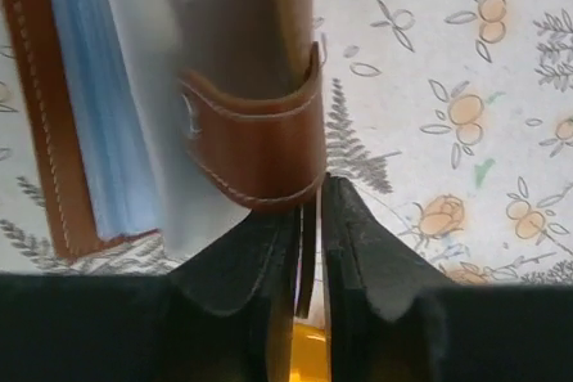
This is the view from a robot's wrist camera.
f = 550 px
Left or right: which way must the jaws travel to line up with the card holder at (248, 133)?
A. right B. left

B

